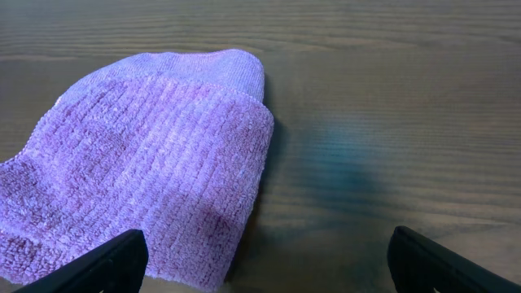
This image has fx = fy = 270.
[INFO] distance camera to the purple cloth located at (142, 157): 0.16 m.
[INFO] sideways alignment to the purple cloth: Left: 0.07 m.
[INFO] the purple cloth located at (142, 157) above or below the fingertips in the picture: Above.
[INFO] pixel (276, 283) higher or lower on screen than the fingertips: Lower.
